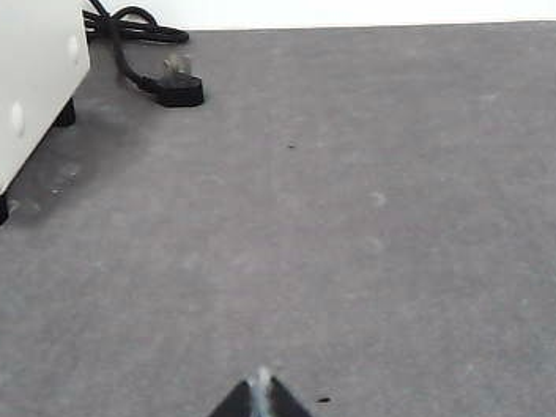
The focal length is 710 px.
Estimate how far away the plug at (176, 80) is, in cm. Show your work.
True size ≈ 3.4 cm
Edge pixels: (158, 80), (200, 80)
Size in pixels = 200 - 158 = 42 px
Depth = focal length × true size / size in pixels = 710 × 3.4 / 42 = 57.5 cm
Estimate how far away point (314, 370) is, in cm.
30.5
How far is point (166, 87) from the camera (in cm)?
55.2
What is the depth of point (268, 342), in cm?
32.1
